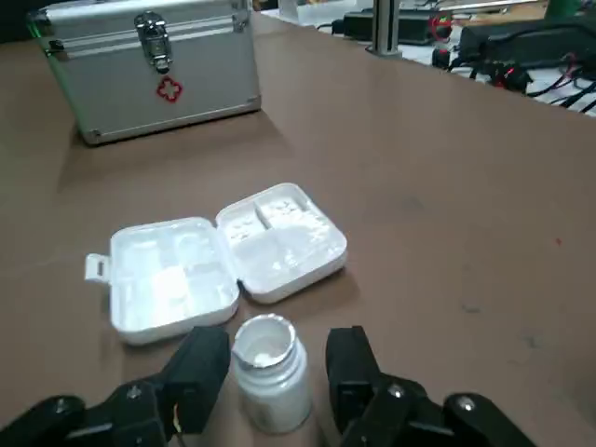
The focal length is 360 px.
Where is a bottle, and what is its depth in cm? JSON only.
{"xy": [270, 360], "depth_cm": 14.5}
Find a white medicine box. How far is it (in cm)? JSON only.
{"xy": [172, 274], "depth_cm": 24.9}
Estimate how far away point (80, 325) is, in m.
0.237
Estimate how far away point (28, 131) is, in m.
0.560
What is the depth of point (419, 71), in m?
0.641
